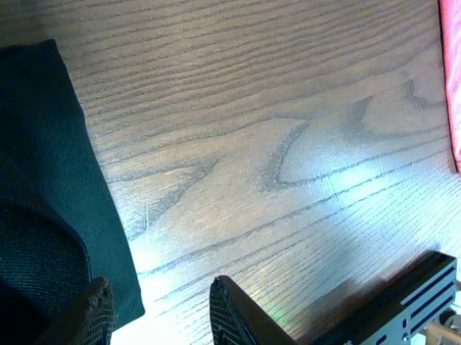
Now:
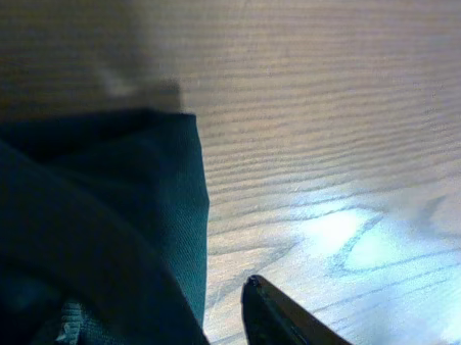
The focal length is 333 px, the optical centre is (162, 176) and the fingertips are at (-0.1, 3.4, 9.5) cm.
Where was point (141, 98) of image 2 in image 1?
[6, 38]
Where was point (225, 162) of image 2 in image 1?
[113, 88]
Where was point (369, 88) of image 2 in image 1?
out of view
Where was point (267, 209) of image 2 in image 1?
[174, 129]
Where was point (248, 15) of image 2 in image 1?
out of view
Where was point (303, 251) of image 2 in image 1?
[228, 167]
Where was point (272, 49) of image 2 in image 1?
out of view
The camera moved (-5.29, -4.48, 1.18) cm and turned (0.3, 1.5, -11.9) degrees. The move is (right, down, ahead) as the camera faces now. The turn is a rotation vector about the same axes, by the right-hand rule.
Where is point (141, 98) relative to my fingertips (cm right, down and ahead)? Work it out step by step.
Same point in image 1: (6, 38)
Lens distortion: small
Corrected for the turn = (6, 38) rotated by (-0.3, -1.5, 11.9) degrees = (28, 8)
Disparity in x = 28 - 141 = -113 px
Pixels from centre = 28 - 162 = -134 px
Depth = (focal length * move right - pixels from centre * move ahead) / disparity = (333 * (-5.29) - (-134) * 1.18) / (-113) = (-1761.57 - (-158.12)) / (-113) = -1603.45 / (-113) = 14.2 cm
Right of the camera = (x - centre x) * depth / focal length = (141 - 162) * 14.2 / 333 = -0.9 cm
Down from the camera = (y - centre y) * depth / focal length = (98 - 176) * 14.2 / 333 = -3.3 cm
From the fingertips = (right, down, depth) - fingertips = (-0.9, -3.3, 14.2) - (-0.1, 3.4, 9.5) = (-0.8, -6.7, 4.7) cm
Between the fingers? no
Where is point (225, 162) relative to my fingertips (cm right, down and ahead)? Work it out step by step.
Same point in image 1: (113, 88)
Lens distortion: small
Corrected for the turn = (113, 88) rotated by (-0.3, -1.5, 11.9) degrees = (123, 80)
Disparity in x = 123 - 225 = -102 px
Pixels from centre = 123 - 162 = -39 px
Depth = (focal length * move right - pixels from centre * move ahead) / disparity = (333 * (-5.29) - (-39) * 1.18) / (-102) = (-1761.57 - (-46.02)) / (-102) = -1715.55 / (-102) = 16.8 cm
Right of the camera = (x - centre x) * depth / focal length = (225 - 162) * 16.8 / 333 = 3.2 cm
Down from the camera = (y - centre y) * depth / focal length = (162 - 176) * 16.8 / 333 = -0.7 cm
From the fingertips = (right, down, depth) - fingertips = (3.2, -0.7, 16.8) - (-0.1, 3.4, 9.5) = (3.3, -4.1, 7.3) cm
Between the fingers? no
